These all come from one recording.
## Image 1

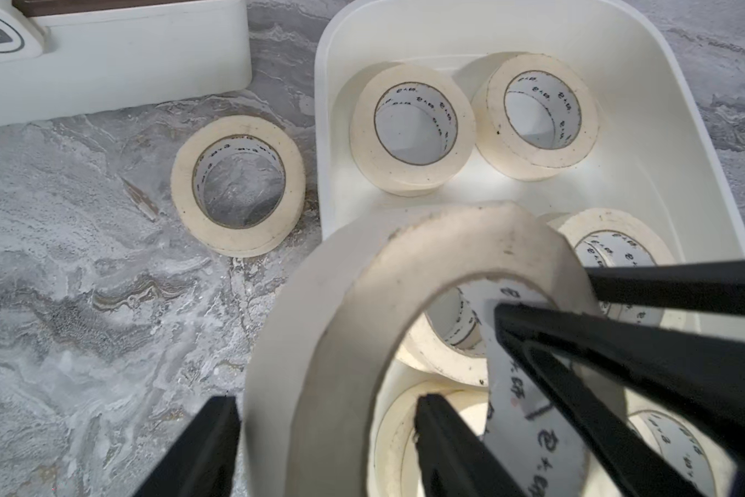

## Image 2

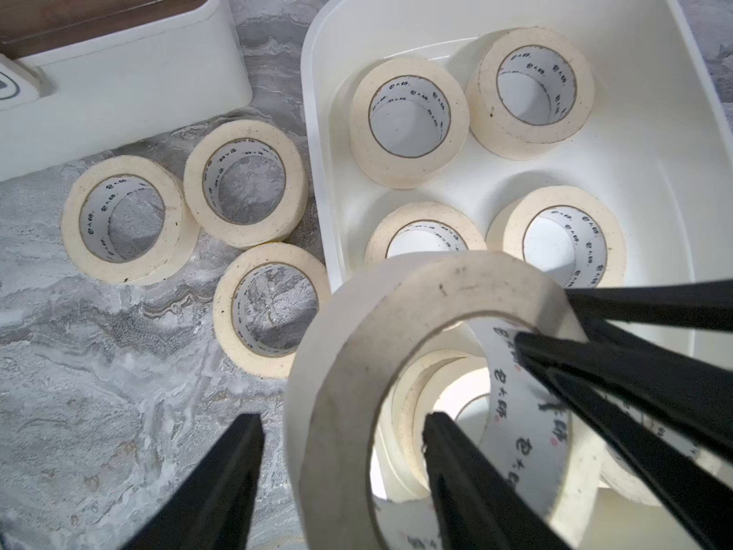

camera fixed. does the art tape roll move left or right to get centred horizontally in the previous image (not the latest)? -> right
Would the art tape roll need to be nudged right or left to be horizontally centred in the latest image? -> left
